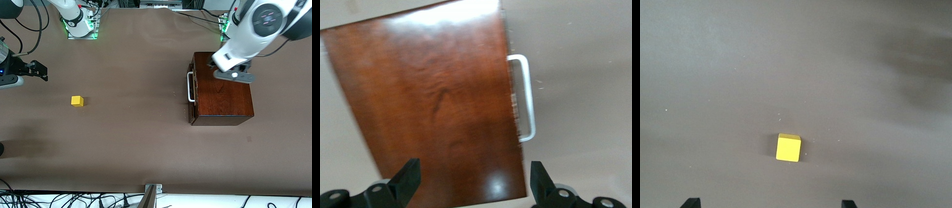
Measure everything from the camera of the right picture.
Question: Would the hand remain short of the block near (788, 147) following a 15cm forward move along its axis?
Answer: Yes.

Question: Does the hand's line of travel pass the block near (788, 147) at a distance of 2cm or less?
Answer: No.

